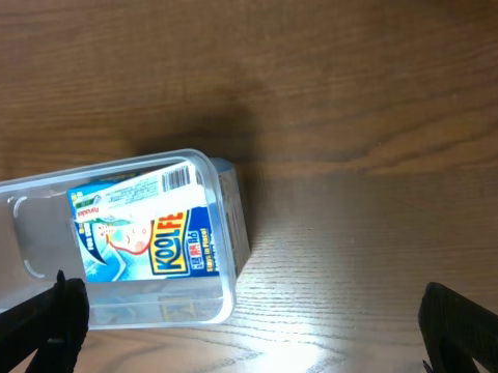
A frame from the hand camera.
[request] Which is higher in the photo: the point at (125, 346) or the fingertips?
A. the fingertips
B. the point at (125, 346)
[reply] A. the fingertips
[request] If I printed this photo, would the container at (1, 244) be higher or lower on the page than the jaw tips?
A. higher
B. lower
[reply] A. higher
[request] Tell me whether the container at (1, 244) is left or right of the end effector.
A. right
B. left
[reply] B. left
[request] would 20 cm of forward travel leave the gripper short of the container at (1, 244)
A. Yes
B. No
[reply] A. Yes
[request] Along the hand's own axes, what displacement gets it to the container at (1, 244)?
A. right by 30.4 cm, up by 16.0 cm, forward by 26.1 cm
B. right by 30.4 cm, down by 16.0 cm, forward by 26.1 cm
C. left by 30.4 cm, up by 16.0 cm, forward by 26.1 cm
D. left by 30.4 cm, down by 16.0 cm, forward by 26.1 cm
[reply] D. left by 30.4 cm, down by 16.0 cm, forward by 26.1 cm
